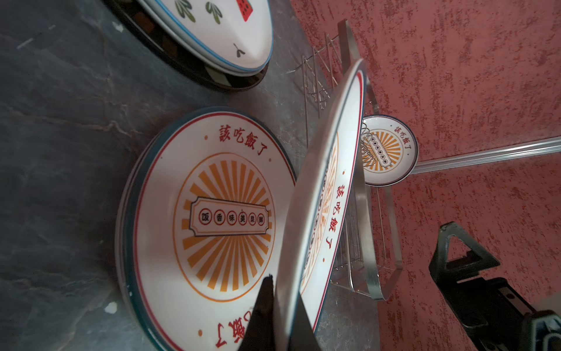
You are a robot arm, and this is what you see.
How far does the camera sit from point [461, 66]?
51.1 cm

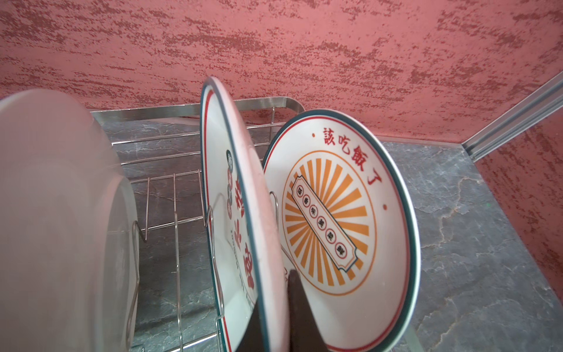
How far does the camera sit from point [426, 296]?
25.4 cm

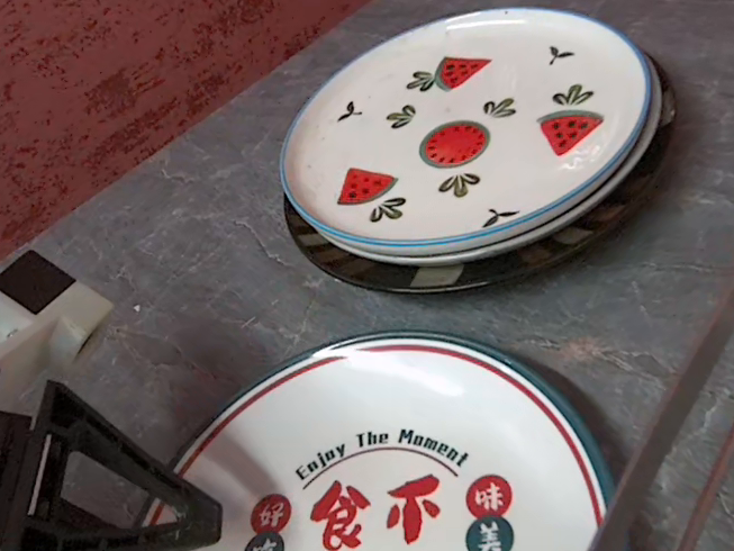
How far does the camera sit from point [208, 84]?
67.5 cm

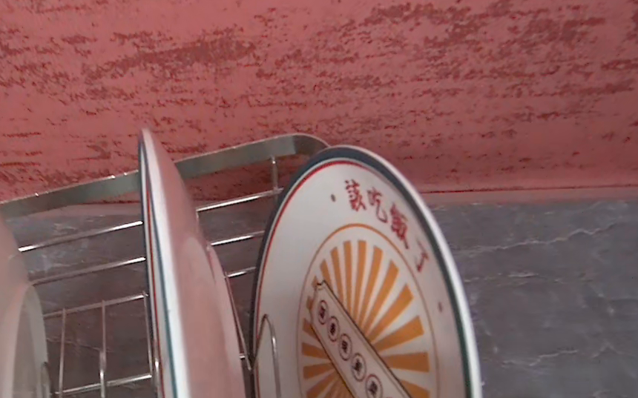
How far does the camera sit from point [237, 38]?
35.3 cm

